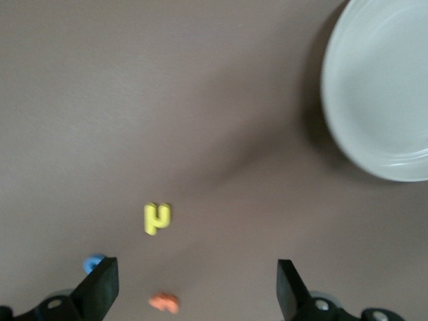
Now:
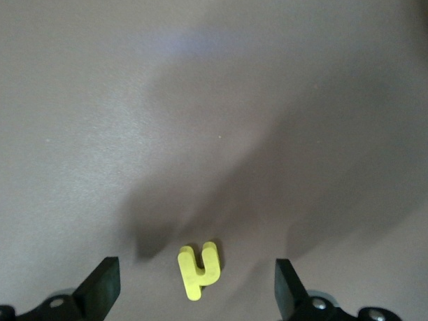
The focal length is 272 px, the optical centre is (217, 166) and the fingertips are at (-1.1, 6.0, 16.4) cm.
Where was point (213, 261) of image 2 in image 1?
[166, 215]
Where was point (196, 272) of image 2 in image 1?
[154, 218]
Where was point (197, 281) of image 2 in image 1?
[153, 223]
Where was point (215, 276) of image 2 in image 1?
[166, 224]
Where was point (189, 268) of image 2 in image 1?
[150, 215]
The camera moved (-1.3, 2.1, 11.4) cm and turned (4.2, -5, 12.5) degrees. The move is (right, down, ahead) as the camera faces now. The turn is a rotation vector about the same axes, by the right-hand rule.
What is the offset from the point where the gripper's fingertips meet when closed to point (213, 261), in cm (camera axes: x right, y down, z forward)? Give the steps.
Match in image 1: (166, 215)
Lens distortion: small
Without the rotation = (166, 215) rotated by (-4.2, 5, -12.5) degrees = (203, 243)
Disparity in y = 243 - 261 = -18 px
Pixels from centre = 243 - 166 = 77 px
Depth = (focal length * move down - pixels from centre * move ahead) / disparity = (272 * 2.1 - 77 * 11.4) / (-18) = (571.2 - 877.8) / (-18) = -306.6 / (-18) = 17.0 cm
Right of the camera = (x - centre x) * depth / focal length = (213 - 217) * 17.0 / 272 = -0.2 cm
Down from the camera = (y - centre y) * depth / focal length = (261 - 166) * 17.0 / 272 = 5.9 cm
From the fingertips = (right, down, depth) - fingertips = (-0.2, 5.9, 17.0) - (-1.1, 6.0, 16.4) = (0.9, -0.1, 0.6) cm
Would the fingertips close on that exact spot? maybe
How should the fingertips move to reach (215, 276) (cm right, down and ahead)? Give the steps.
Match in image 1: (166, 224)
Lens distortion: small
Without the rotation = (166, 224) rotated by (-4.2, 5, -12.5) degrees = (205, 252)
Disparity in y = 252 - 276 = -24 px
Pixels from centre = 252 - 166 = 86 px
Depth = (focal length * move down - pixels from centre * move ahead) / disparity = (272 * 2.1 - 86 * 11.4) / (-24) = (571.2 - 980.4) / (-24) = -409.2 / (-24) = 17.1 cm
Right of the camera = (x - centre x) * depth / focal length = (215 - 217) * 17.1 / 272 = -0.1 cm
Down from the camera = (y - centre y) * depth / focal length = (276 - 166) * 17.1 / 272 = 6.9 cm
From the fingertips = (right, down, depth) - fingertips = (-0.1, 6.9, 17.1) - (-1.1, 6.0, 16.4) = (1.0, 0.9, 0.7) cm
Would the fingertips close on that exact spot? maybe
